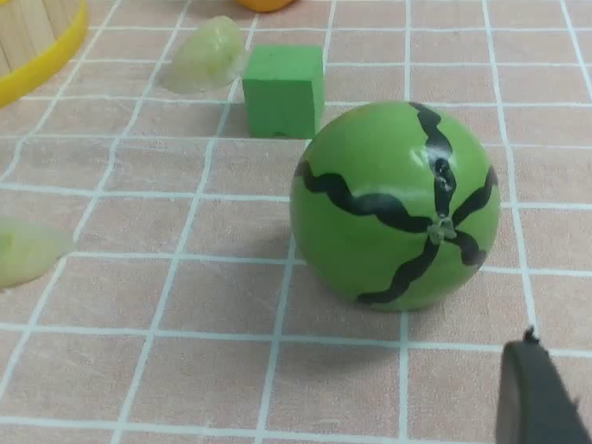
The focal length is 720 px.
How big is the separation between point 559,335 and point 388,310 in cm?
6.5

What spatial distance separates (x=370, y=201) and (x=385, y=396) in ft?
0.241

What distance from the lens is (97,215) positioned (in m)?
0.338

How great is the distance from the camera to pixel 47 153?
1.236 feet

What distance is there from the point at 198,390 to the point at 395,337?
76mm

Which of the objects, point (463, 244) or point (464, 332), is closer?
point (463, 244)

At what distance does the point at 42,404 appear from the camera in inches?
10.43

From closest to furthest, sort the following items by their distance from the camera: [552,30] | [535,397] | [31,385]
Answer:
[535,397] < [31,385] < [552,30]

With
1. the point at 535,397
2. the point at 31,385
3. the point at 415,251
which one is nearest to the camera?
the point at 535,397

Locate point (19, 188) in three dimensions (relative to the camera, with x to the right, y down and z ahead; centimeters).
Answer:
(-13.5, -1.6, 35.7)

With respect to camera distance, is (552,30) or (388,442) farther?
(552,30)

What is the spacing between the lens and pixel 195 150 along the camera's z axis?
369 millimetres

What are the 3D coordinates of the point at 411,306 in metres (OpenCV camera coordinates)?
(0.042, 0.031, 0.261)

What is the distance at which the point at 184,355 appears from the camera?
0.276 metres

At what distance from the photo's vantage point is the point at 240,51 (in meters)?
0.432

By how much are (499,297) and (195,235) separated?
0.443 ft

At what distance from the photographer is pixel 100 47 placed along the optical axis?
45.5cm

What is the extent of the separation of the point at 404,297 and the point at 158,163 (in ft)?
0.542

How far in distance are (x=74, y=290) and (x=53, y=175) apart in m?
0.083

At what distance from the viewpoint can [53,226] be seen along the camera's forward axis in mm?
335

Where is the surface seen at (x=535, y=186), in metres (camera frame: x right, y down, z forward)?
(0.111, -0.016, 0.328)

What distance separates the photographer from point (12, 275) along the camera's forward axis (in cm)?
30.4

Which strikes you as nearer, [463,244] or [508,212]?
[463,244]
